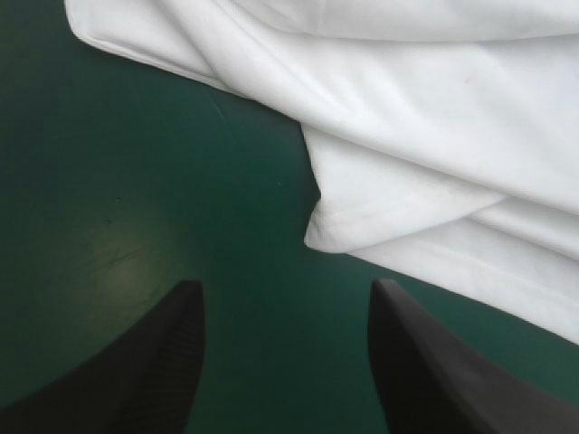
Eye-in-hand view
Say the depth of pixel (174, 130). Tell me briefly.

Close to 24.9 centimeters.

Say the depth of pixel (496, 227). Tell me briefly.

Close to 24.2 centimeters.

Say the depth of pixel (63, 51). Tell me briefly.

Close to 24.7 centimeters.

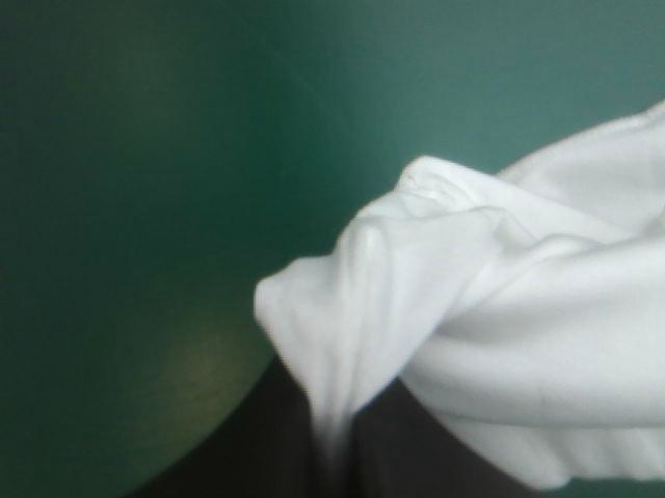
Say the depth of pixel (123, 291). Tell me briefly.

Close to 24.9 centimeters.

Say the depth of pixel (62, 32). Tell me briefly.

Close to 26.4 centimeters.

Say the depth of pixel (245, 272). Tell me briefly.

Close to 23.9 centimeters.

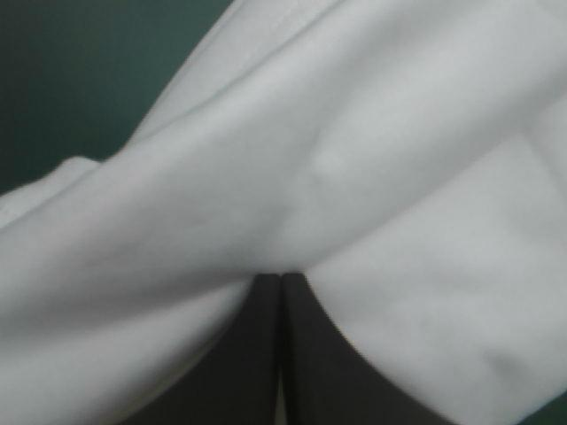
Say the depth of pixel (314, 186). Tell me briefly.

Close to 12.0 centimeters.

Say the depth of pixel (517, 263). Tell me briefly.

Close to 13.7 centimeters.

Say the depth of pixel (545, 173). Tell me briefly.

Close to 13.9 centimeters.

